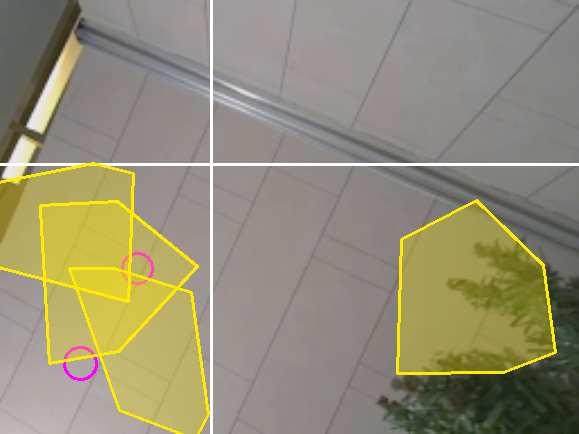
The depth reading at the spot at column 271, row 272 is 87 centimetres.
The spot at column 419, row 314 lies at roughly 87 centimetres from the camera.
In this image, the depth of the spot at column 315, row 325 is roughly 86 centimetres.
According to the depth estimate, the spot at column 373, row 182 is 91 centimetres from the camera.
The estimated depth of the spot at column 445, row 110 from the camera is 77 centimetres.
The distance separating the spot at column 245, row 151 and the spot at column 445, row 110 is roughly 30 centimetres.
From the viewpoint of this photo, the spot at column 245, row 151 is 91 centimetres away.
